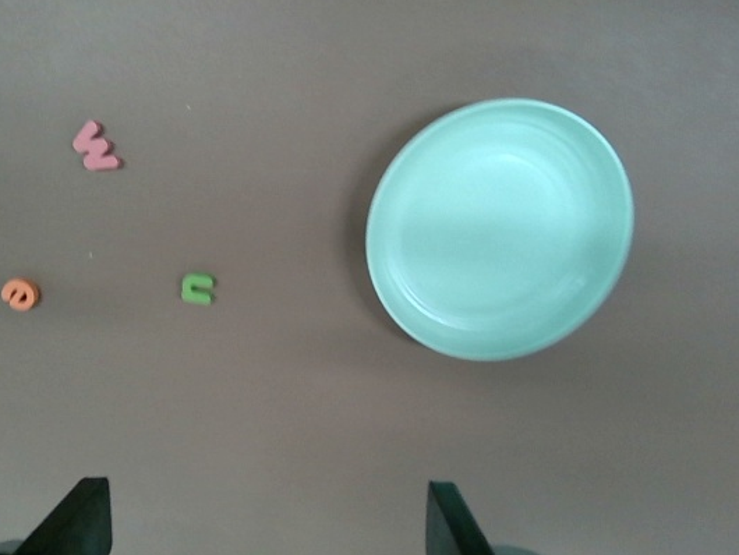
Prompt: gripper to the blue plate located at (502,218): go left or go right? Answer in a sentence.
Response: For alignment with the blue plate, the direction of travel is right.

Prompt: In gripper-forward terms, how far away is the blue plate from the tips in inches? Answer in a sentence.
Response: The approach-axis offset between the TCP and the blue plate is 10.3 inches.

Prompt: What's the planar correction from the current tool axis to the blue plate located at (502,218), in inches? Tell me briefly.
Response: It's 6.4 inches to the right and 3.6 inches up.

